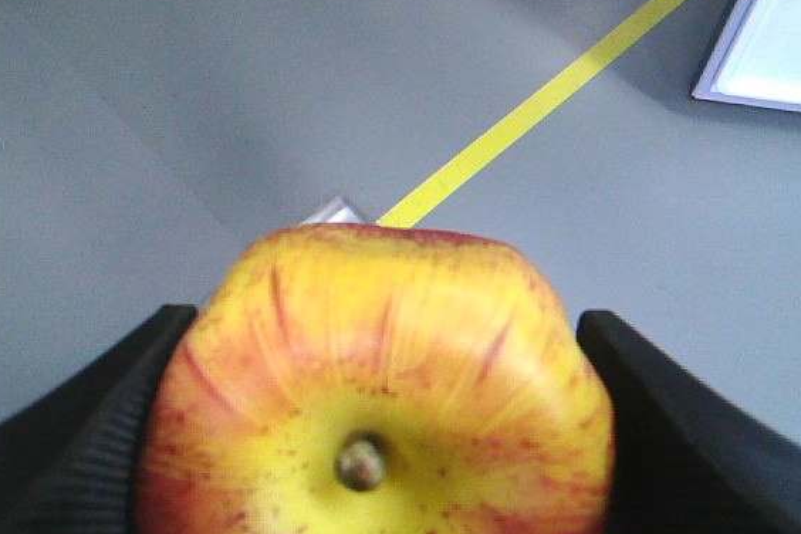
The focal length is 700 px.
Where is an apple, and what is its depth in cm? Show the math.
Location: (389, 387)
Opposite edges: (159, 385), (602, 385)
Size in pixels = 602 - 159 = 443 px
Real size ≈ 6.2 cm
Distance from the camera = focal length × real size / size in pixels = 700 × 6.2 / 443 = 9.8 cm
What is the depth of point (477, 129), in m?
1.368
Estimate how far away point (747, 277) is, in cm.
116.5
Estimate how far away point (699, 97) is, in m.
1.308
